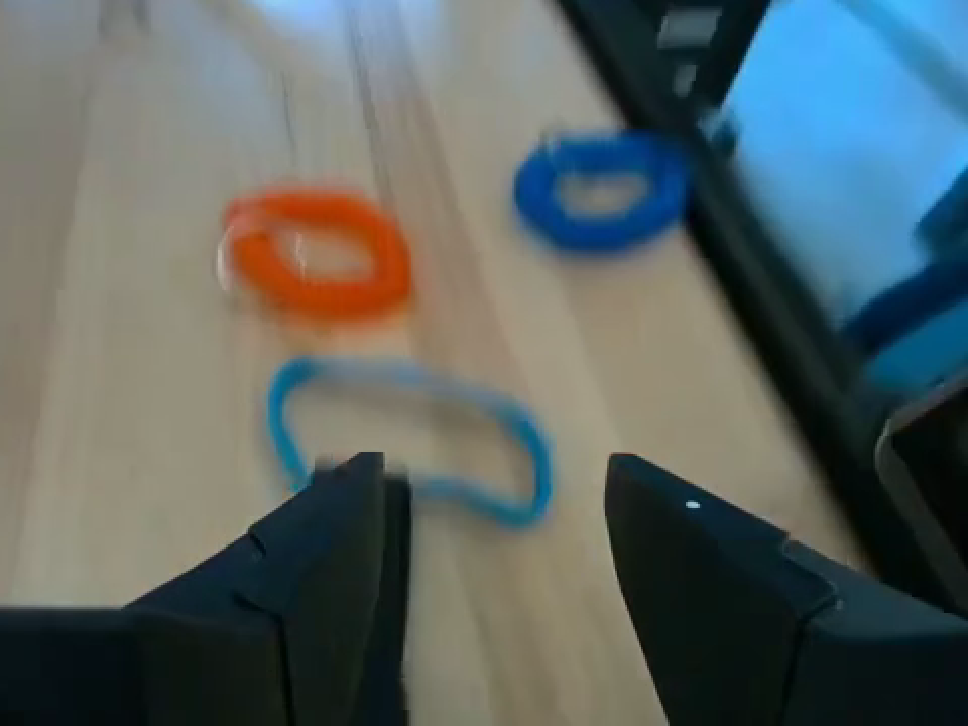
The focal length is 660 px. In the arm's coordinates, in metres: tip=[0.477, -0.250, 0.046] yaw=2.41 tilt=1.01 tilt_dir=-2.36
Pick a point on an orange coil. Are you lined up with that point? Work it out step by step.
Orange coil: at (319, 255)
Where the gripper would land if it went straight down: (464, 575)
Error right in the image ≈ -0.040 m
Error up in the image ≈ 0.093 m
Image right, in the arm's axes = (cos(yaw), sin(yaw)) = (cos(2.41), sin(2.41)) = (-0.744, 0.668)
Image up, in the arm's axes = (-sin(yaw), cos(yaw)) = (-0.668, -0.744)
Move = error right × image right + error up × image up = -0.040 × (-0.744, 0.668) + 0.093 × (-0.668, -0.744) = (-0.032, -0.096) m
Target = tip + move = (0.477, -0.250) + (-0.032, -0.096) = (0.445, -0.346) m
Length of the move = √((-0.032)² + (-0.096)²) = 0.101 m
Lined up (within 0.02 m)? 0.101 ≥ 0.02, so no
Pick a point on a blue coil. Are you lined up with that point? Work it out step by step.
Blue coil: at (601, 186)
Where the gripper would land if it went straight down: (464, 575)
Error right in the image ≈ 0.049 m
Error up in the image ≈ 0.128 m
Image right, in the arm's axes = (cos(yaw), sin(yaw)) = (cos(2.41), sin(2.41)) = (-0.744, 0.668)
Image up, in the arm's axes = (-sin(yaw), cos(yaw)) = (-0.668, -0.744)
Move = error right × image right + error up × image up = 0.049 × (-0.744, 0.668) + 0.128 × (-0.668, -0.744) = (-0.122, -0.062) m
Target = tip + move = (0.477, -0.250) + (-0.122, -0.062) = (0.355, -0.312) m
Length of the move = √((-0.122)² + (-0.062)²) = 0.137 m
Lined up (within 0.02 m)? 0.137 ≥ 0.02, so no
